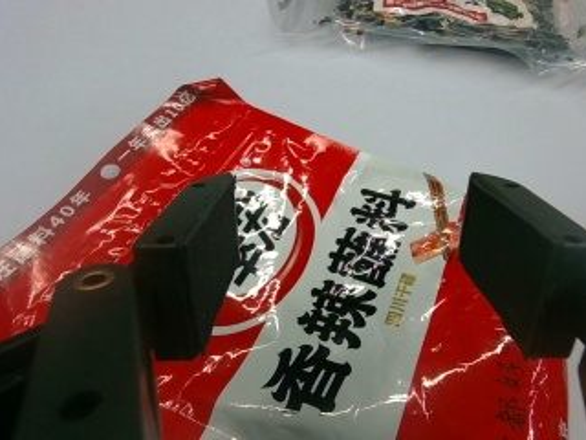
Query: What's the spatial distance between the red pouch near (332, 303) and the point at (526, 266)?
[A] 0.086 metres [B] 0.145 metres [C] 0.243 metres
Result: [A] 0.086 metres
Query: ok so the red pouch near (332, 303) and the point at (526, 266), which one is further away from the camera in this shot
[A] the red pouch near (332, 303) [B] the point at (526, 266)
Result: [A] the red pouch near (332, 303)
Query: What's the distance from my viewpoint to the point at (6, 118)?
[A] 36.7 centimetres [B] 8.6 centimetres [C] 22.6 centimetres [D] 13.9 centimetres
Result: [C] 22.6 centimetres
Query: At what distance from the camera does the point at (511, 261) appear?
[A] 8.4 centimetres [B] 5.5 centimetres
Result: [A] 8.4 centimetres
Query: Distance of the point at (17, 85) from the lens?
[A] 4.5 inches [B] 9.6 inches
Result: [B] 9.6 inches
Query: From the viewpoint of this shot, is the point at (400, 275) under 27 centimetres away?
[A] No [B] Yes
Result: [B] Yes
